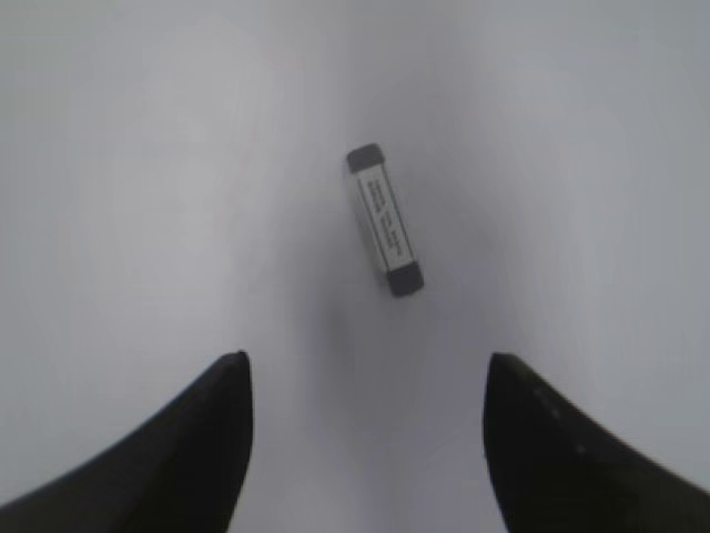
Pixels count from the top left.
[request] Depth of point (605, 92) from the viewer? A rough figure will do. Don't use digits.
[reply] Ten inches.
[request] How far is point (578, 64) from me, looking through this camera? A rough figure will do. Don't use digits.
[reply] Ten inches.
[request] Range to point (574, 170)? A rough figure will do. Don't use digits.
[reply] Ten inches.
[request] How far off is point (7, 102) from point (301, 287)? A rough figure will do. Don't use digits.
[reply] Six inches.
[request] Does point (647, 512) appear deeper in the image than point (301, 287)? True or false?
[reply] False.
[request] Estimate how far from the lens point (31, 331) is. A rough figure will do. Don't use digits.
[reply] Nine inches.
